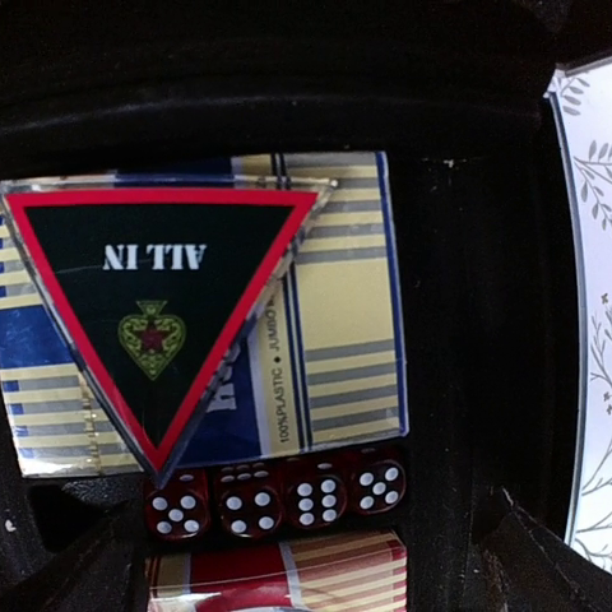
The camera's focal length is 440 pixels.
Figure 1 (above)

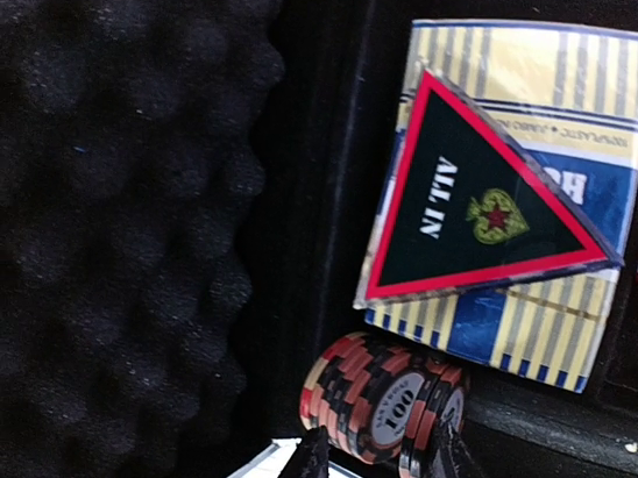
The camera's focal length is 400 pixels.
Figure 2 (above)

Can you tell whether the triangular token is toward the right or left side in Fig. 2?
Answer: right
